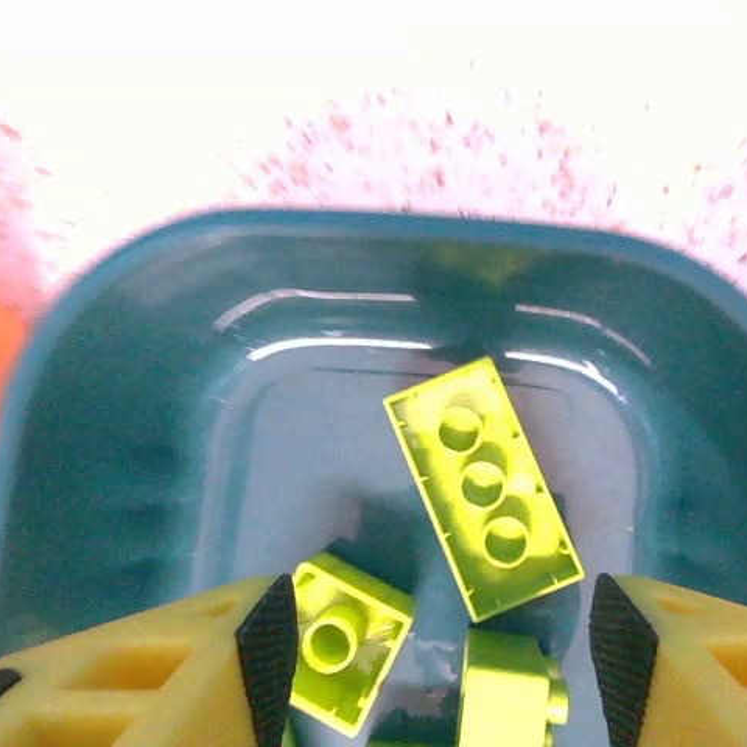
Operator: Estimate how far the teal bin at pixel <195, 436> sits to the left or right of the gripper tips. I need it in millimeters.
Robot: Left by 73 mm
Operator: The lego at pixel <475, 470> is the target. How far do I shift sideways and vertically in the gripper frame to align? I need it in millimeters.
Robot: Right by 9 mm and down by 24 mm
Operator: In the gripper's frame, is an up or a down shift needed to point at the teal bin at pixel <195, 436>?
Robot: Down
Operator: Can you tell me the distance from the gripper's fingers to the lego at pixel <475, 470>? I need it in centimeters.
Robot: 7.5 cm
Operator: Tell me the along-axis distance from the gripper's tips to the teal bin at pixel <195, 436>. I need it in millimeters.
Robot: 87 mm
